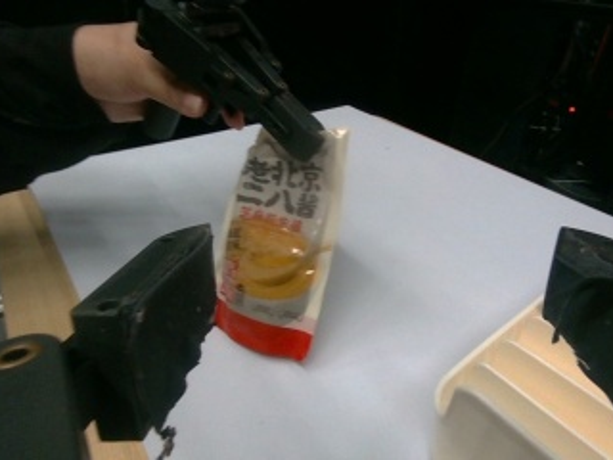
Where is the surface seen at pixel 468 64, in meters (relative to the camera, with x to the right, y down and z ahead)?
(0.539, -0.552, 1.343)

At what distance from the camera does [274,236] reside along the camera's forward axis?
284 millimetres

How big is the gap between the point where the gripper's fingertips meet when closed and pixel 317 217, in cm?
16.5

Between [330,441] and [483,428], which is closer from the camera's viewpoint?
[483,428]

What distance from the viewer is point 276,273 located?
10.96 inches

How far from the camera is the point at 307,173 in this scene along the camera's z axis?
275mm

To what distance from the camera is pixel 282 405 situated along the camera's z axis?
10.11 inches

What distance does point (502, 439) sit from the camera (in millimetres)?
155

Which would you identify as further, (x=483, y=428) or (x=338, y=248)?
(x=338, y=248)

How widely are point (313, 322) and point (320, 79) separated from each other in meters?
1.278

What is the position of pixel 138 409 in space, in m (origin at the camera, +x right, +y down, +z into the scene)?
(-0.026, 0.028, 0.068)

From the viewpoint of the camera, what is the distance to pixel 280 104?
25.6 centimetres

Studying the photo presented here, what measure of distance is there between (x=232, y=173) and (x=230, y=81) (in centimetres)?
28.0

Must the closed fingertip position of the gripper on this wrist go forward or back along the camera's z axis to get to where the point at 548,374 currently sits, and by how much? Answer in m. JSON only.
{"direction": "forward", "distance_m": 0.088}

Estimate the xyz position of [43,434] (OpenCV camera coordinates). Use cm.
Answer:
(-2.9, 2.3, 4.9)

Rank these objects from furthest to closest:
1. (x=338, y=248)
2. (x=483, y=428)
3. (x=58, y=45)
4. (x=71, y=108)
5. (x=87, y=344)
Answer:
(x=338, y=248), (x=71, y=108), (x=58, y=45), (x=483, y=428), (x=87, y=344)

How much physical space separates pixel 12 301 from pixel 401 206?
1.215 ft

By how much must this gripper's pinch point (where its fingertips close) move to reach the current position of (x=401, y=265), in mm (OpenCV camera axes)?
(68, 26, 260)

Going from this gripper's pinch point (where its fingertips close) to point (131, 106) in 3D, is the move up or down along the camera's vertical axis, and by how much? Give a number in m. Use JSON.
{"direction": "up", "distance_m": 0.097}

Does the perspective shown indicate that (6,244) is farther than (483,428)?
Yes

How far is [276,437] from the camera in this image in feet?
0.785

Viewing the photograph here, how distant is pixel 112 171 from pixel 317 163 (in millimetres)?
347

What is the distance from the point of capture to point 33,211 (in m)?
0.466

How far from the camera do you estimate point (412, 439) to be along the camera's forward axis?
9.30 inches

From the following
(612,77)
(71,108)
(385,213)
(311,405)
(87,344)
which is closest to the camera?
(87,344)

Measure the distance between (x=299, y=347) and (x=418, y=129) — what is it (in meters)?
1.493

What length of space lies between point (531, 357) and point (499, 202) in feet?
0.983
